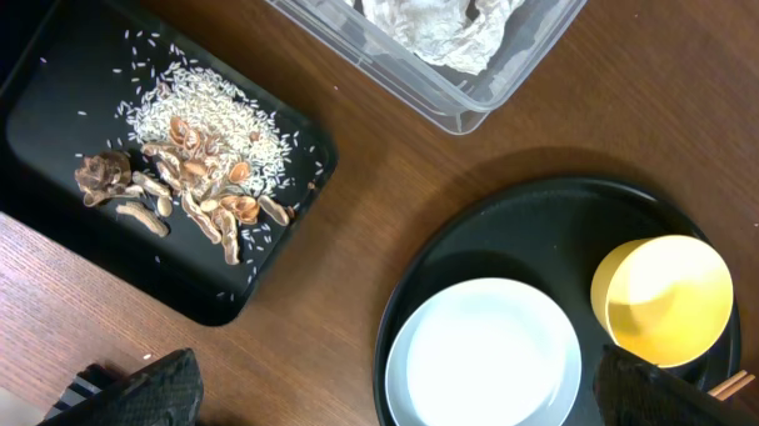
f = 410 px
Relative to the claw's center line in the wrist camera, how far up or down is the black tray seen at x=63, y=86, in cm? up by 3.0 centimetres
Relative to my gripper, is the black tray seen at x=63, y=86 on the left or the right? left
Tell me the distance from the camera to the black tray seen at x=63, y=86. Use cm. 32.8 centimetres
